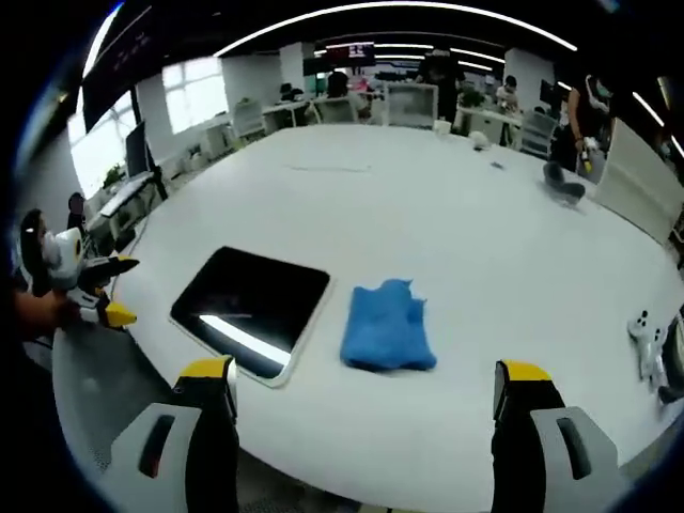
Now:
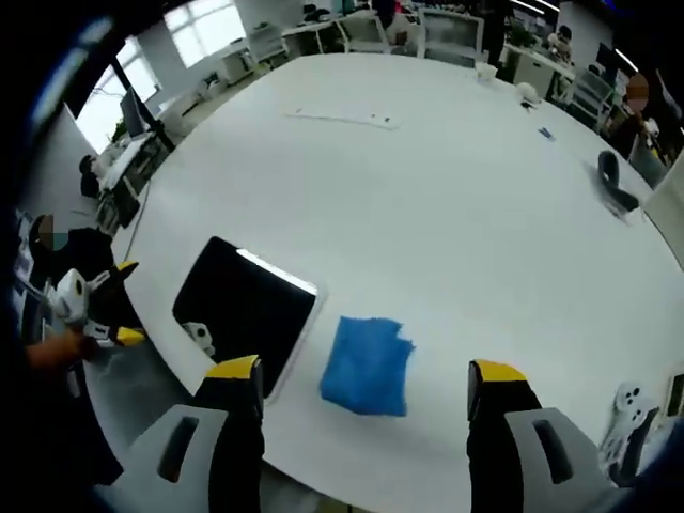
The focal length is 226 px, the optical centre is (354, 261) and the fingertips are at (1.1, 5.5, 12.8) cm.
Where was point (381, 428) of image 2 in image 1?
[409, 385]
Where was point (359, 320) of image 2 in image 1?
[372, 290]
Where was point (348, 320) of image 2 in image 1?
[362, 289]
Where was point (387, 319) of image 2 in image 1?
[396, 279]
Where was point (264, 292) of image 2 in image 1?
[277, 280]
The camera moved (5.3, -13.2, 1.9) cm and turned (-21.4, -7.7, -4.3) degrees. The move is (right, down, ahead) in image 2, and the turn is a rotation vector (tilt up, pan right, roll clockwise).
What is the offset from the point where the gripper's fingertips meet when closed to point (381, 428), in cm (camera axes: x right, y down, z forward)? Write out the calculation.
Same point in image 1: (409, 385)
Lens distortion: too large to triangulate
Depth ≈ 19.7 cm
Right of the camera ≈ 2.9 cm
Down from the camera ≈ 18.3 cm
Offset = (right, down, depth) - fingertips = (2.9, 18.3, 19.7) - (1.1, 5.5, 12.8) = (1.8, 12.8, 6.9) cm
Would the fingertips close on that exact spot? no
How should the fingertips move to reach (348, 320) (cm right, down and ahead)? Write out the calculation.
Same point in image 1: (362, 289)
Lens distortion: small
Without the rotation = (362, 289) rotated by (21.4, 7.7, 4.3) degrees = (395, 205)
Shift in y = 205 - 320 = -115 px
Pixels from centre = 205 - 261 = -56 px
Depth = (focal length · move down - pixels from centre · move ahead) / shift = (226 · (-13.2) - (-56) · 1.9) / (-115) = (-2983.2 - (-106.4)) / (-115) = -2876.8 / (-115) = 25.0 cm
Right of the camera ≈ -0.6 cm
Down from the camera ≈ 6.7 cm
Offset = (right, down, depth) - fingertips = (-0.6, 6.7, 25.0) - (1.1, 5.5, 12.8) = (-1.7, 1.2, 12.2) cm
Would the fingertips close on that exact spot? no
